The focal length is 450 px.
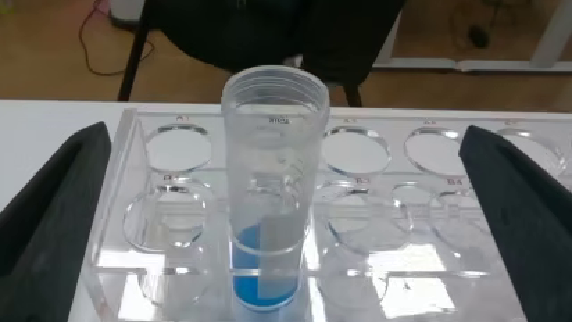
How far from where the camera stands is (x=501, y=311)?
213 mm

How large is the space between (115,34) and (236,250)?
179.6cm

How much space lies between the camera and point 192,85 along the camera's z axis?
1514 mm

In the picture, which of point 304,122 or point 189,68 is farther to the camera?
point 189,68

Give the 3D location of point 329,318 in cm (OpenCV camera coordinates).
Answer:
(1.9, 7.1, 20.4)

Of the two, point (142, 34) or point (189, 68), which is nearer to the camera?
point (142, 34)

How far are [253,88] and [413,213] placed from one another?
104 millimetres

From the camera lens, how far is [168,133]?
0.626ft

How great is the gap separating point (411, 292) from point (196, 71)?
1.466 m

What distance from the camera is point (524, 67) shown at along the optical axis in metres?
1.673

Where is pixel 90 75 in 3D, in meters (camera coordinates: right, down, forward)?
(-0.685, -0.300, 1.519)

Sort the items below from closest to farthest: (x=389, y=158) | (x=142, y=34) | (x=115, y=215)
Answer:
(x=115, y=215)
(x=389, y=158)
(x=142, y=34)

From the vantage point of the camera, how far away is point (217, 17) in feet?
2.612

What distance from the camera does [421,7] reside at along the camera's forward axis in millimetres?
2016

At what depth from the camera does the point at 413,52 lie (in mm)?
1757

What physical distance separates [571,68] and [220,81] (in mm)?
1286

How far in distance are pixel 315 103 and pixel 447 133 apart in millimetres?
99

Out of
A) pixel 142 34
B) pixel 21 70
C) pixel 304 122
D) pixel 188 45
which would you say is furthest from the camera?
pixel 21 70

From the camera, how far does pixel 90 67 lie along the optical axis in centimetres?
156.2

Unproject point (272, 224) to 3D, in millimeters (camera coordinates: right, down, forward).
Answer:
(-4, 20, 142)

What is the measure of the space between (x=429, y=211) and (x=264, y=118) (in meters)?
0.110

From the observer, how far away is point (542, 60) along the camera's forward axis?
1645mm

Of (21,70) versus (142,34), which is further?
(21,70)
